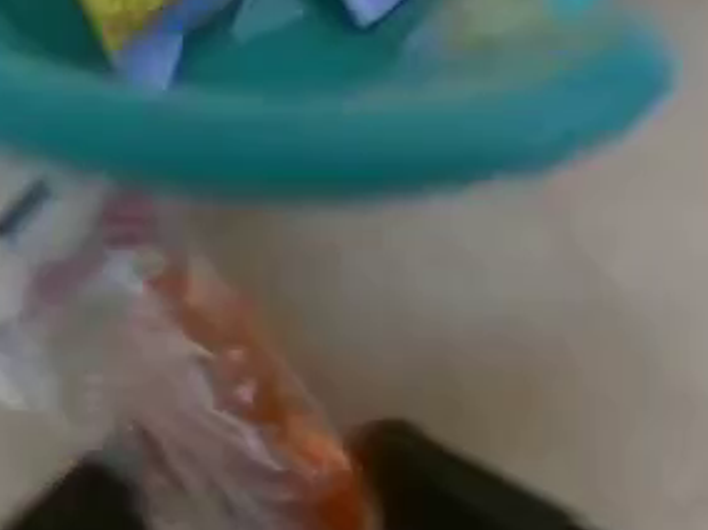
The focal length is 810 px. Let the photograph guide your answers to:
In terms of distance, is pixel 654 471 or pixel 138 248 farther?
pixel 654 471

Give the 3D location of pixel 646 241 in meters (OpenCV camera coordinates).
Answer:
(0.034, -0.003, 0.105)

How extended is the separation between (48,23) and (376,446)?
0.06 m

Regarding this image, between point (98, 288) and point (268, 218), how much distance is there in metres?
0.02

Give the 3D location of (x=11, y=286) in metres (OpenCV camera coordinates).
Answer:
(-0.038, 0.002, 0.085)

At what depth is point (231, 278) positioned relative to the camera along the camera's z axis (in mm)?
91

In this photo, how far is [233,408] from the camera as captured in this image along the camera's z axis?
0.09 metres

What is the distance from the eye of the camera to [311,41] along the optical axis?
8.9 centimetres

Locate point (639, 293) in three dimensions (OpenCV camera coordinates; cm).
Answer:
(3.3, 0.4, 10.5)

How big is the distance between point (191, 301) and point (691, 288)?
0.06 meters

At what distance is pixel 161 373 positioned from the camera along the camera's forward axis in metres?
0.09

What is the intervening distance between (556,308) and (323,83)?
0.04m

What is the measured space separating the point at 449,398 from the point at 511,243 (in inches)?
0.77

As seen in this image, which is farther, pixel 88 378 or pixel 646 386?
pixel 646 386

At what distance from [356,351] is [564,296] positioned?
26mm

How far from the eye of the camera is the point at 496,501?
3.28 inches

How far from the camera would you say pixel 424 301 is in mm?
99

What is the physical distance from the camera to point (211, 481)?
89 millimetres

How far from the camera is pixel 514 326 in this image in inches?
4.00

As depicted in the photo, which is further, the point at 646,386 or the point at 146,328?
the point at 646,386

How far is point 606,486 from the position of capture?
0.11 meters
